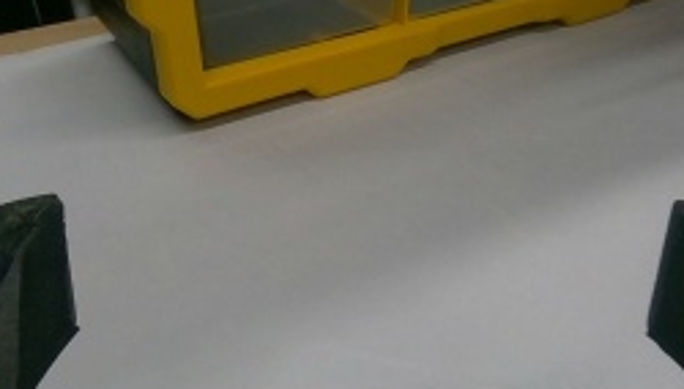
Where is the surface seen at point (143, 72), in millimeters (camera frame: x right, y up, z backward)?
(-106, 64, -308)

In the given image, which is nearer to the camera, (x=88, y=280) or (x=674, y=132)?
(x=88, y=280)

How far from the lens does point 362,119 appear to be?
0.973 ft

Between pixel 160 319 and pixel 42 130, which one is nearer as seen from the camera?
pixel 160 319

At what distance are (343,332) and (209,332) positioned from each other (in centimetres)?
4.2

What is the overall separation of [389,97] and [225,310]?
0.166 meters

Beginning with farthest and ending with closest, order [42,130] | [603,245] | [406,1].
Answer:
[406,1] > [42,130] > [603,245]

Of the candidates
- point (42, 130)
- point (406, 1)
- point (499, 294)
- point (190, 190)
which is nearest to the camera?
point (499, 294)

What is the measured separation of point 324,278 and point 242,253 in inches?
1.28

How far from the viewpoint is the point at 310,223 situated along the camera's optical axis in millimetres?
229

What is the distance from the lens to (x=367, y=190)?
248 mm

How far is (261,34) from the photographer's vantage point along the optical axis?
11.33 inches

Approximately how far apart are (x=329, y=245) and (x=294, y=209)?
26 millimetres

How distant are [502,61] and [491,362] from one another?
223 millimetres

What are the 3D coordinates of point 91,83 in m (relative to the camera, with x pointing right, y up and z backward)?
(-0.143, 0.063, -0.329)

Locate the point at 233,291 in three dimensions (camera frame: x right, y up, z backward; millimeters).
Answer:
(-37, -33, -199)

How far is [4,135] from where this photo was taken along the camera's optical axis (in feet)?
0.920

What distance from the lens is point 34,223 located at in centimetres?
7.8

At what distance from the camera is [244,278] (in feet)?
0.670

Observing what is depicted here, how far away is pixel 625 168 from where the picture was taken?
26.5 centimetres

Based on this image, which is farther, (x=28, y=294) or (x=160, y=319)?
(x=160, y=319)

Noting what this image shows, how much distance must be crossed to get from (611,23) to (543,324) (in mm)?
289

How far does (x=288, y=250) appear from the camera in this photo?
0.709 ft
